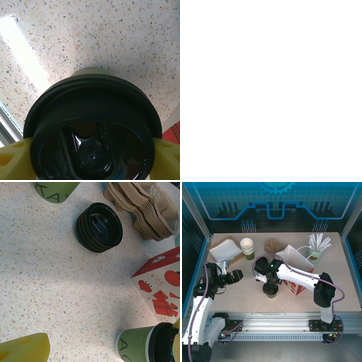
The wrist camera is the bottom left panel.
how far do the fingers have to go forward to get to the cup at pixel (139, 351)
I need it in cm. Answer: 11.5 cm
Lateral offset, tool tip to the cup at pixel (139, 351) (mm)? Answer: right: 47 mm
